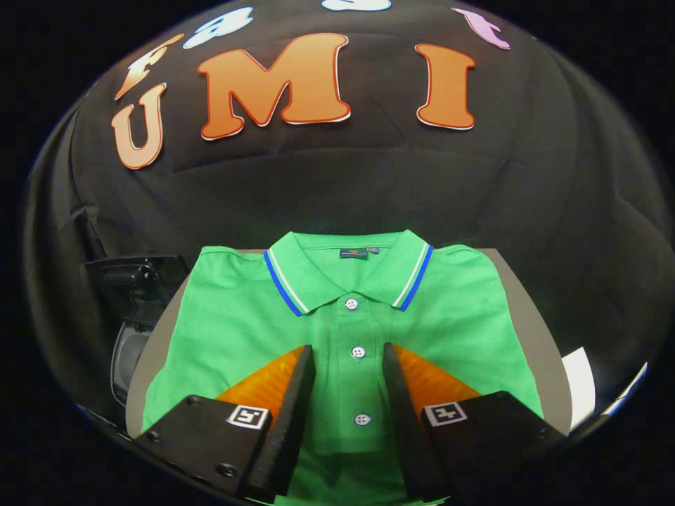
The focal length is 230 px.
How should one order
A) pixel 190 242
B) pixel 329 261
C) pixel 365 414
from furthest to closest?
pixel 190 242, pixel 329 261, pixel 365 414

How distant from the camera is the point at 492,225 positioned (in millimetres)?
597

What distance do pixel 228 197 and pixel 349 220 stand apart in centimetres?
34.7

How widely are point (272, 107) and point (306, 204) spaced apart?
1.006 ft

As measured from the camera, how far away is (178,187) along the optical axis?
0.527 m

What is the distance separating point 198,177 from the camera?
0.512 m

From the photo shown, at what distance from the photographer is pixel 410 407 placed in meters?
0.066

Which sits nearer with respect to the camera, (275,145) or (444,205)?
(275,145)

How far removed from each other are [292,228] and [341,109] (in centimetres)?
39.0

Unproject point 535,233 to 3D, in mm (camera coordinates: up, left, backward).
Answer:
(88, -730, -592)

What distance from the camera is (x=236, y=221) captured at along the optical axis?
614 millimetres

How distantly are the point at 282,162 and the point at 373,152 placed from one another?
22.0cm

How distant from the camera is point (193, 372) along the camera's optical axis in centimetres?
11.7

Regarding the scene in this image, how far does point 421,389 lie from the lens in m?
0.079

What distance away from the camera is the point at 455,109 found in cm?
37.9

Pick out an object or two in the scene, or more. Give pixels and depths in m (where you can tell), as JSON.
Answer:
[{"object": "grey table", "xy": [529, 309], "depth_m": 0.164}, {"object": "green polo shirt", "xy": [342, 330]}, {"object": "dark machine", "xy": [135, 309]}]

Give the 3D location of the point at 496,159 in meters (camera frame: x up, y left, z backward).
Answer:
(0.298, -0.429, -0.453)

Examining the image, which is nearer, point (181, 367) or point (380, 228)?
point (181, 367)
